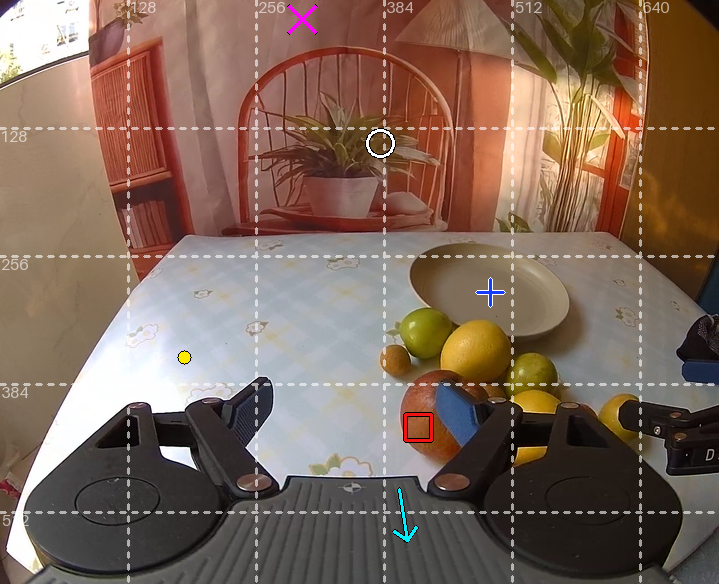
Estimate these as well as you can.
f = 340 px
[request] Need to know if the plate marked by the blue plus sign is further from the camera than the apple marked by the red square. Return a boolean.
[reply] True
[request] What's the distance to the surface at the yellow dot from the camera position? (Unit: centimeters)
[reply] The image puts the surface at the yellow dot at a depth of 31.4 cm.
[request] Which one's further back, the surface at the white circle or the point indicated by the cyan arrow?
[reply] Given the surface at the white circle and the point indicated by the cyan arrow, the farther one from the lens is the surface at the white circle.
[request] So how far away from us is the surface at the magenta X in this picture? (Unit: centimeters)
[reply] The surface at the magenta X has a depth from the camera of 41.4 cm.
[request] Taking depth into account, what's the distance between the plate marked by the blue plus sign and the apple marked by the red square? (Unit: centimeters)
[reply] distance from the plate marked by the blue plus sign to the apple marked by the red square is roughly 23.8 cm
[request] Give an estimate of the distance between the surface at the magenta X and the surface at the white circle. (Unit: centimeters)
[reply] distance from the surface at the magenta X to the surface at the white circle is roughly 27.6 cm
